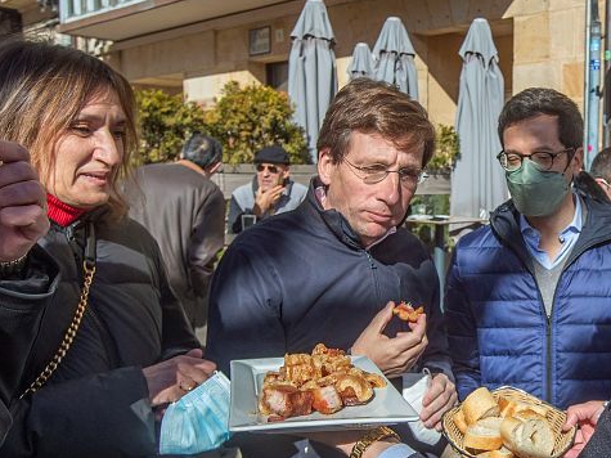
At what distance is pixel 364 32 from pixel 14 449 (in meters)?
11.3

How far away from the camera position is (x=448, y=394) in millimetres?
2115

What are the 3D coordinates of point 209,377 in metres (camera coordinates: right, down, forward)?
(-0.26, 0.41, 1.92)

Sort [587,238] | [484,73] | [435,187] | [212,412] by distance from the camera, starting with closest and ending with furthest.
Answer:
[212,412], [587,238], [484,73], [435,187]

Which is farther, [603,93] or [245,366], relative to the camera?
[603,93]

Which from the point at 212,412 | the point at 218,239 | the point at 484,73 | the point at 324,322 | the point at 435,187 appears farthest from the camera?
the point at 435,187

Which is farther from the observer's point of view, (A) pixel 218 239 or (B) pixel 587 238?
(A) pixel 218 239

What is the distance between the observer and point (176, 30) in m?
15.8

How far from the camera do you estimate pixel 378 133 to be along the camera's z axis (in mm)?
2266

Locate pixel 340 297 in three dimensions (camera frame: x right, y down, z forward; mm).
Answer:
(114, 225, 2222)

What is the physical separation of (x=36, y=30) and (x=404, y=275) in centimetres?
1942

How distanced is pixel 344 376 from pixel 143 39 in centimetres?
1614

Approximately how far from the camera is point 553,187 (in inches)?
111

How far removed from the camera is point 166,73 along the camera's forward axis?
16.2 metres

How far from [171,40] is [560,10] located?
9334 mm

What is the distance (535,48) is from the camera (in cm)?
967

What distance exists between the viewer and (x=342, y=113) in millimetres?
2338

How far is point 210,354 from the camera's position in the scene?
2.17 m

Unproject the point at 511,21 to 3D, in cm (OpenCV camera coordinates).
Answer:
(314, -318, 1025)

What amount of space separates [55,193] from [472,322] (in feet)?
5.56

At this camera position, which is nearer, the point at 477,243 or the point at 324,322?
the point at 324,322

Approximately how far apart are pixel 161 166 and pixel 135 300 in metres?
3.28

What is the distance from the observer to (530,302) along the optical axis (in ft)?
8.68
